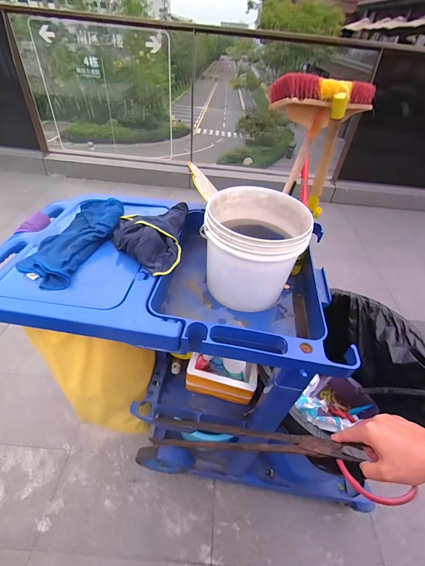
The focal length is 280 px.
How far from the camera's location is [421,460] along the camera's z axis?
0.34m

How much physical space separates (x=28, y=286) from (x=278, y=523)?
1187 mm

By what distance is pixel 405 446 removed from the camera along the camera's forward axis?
0.35 metres

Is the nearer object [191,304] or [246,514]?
[191,304]

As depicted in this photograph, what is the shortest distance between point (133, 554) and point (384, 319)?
1.15 m

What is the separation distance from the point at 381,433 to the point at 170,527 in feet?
3.24

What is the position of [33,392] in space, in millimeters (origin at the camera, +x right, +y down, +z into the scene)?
(-814, 501, 1271)

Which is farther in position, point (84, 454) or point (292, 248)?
point (84, 454)

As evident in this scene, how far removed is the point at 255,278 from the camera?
0.55m

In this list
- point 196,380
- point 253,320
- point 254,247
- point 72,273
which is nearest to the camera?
point 254,247

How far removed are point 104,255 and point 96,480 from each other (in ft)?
3.22

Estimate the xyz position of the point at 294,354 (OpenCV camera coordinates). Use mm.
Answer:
(137, 119, 466)

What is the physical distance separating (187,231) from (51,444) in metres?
1.07

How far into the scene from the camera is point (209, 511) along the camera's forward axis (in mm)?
1047

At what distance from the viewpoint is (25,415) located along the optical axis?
121.6 cm

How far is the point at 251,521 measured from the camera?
1022 mm

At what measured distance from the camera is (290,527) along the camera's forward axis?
1041 millimetres

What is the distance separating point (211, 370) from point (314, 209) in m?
0.54

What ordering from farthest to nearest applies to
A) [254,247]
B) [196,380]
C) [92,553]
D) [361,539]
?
[361,539] → [92,553] → [196,380] → [254,247]

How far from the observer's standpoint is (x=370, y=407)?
3.166 feet

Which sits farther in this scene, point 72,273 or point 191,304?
point 191,304

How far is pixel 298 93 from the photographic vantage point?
50.9 centimetres

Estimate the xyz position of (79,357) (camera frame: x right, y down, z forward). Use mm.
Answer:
(-300, 168, 627)
